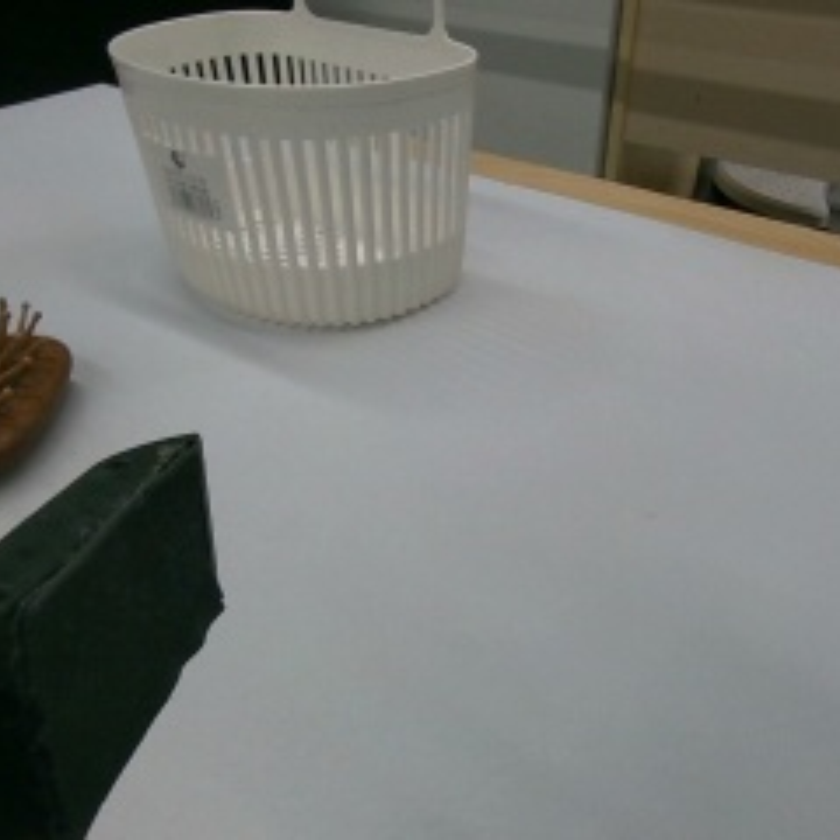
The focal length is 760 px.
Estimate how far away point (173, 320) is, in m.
0.333
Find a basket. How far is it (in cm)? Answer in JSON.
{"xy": [299, 110], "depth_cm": 26.5}
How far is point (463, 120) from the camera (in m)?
0.305
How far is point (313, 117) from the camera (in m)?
0.267
